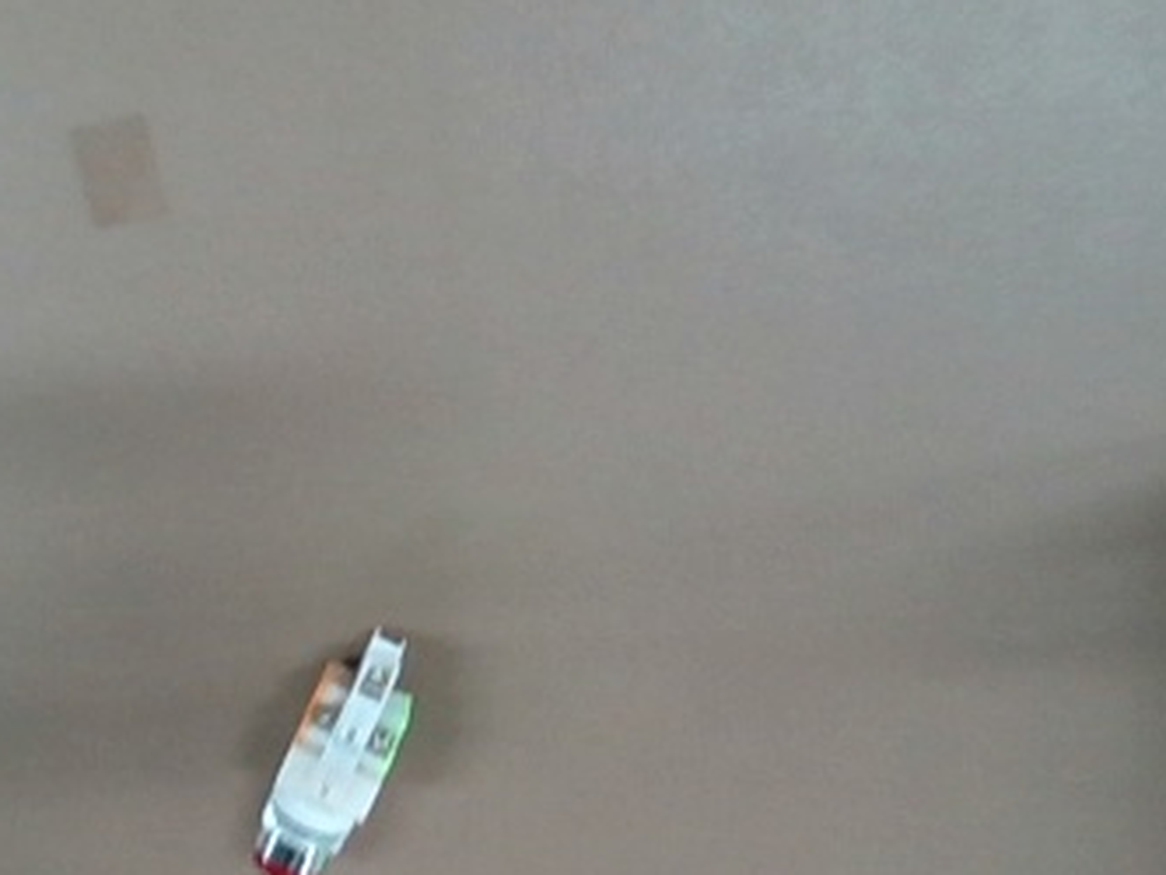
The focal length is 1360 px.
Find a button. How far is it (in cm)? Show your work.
Location: (327, 771)
Endpoints: (291, 737), (384, 779)
Span in pixels = √((384 − 291)² + (779 − 737)²) = 102 px
True span ≈ 3.1 cm
Depth = focal length × true span ÷ span in pixels = 1360 × 3.1 ÷ 102 = 41.3 cm
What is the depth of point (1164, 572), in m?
0.42
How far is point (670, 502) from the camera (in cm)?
41.8
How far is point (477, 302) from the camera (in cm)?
40.4
